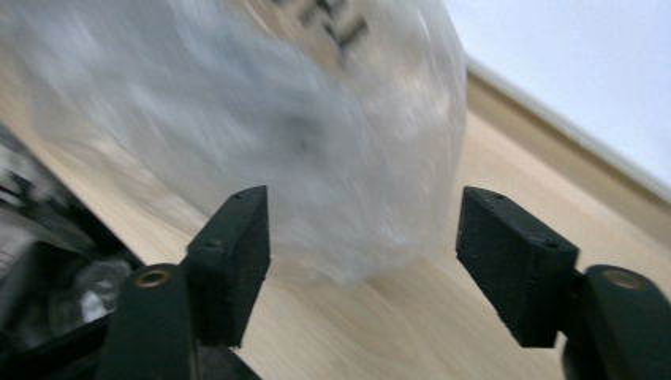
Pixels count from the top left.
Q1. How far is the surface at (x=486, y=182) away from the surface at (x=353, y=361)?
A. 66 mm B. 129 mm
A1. B. 129 mm

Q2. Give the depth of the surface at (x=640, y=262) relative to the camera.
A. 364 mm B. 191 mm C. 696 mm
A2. B. 191 mm

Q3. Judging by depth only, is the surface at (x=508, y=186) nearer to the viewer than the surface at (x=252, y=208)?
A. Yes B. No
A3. B. No

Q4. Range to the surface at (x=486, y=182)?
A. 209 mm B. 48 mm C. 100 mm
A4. A. 209 mm

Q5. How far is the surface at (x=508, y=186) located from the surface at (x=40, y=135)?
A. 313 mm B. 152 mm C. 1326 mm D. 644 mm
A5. A. 313 mm

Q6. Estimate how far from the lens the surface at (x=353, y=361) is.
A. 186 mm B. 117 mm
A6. A. 186 mm

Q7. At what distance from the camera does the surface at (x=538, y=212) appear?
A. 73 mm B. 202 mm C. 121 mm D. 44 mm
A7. B. 202 mm

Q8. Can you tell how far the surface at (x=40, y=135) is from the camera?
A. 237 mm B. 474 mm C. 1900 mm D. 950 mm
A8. A. 237 mm

